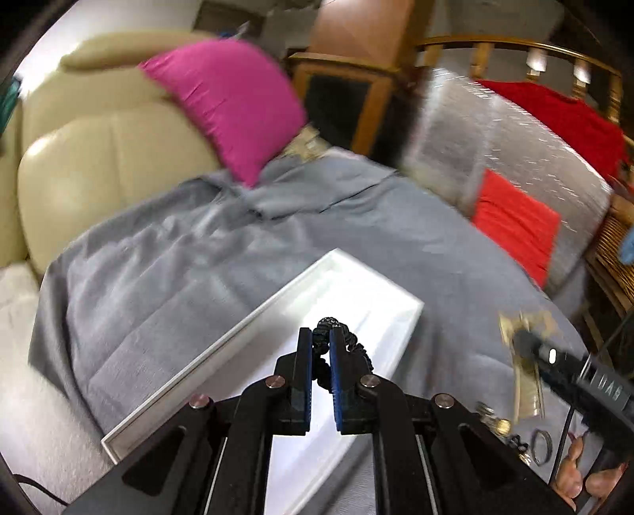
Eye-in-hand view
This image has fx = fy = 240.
- distance from camera to the white tray seen at (x=222, y=357)? Report lengths in m.
- 0.206 m.
- distance from camera to the pink cushion seen at (x=234, y=103)? Report lengths in m.
- 0.380 m.
- distance from camera to the grey cloth seen at (x=167, y=277)? Report lengths in m.
- 0.278 m.
- distance from camera to pixel (x=419, y=241)? Report lengths in m.
- 0.547 m.
- distance from camera to pixel (x=414, y=412)? Report lengths in m.
- 0.065 m.
- distance from camera to pixel (x=384, y=265)? Report lengths in m.
- 0.411 m.
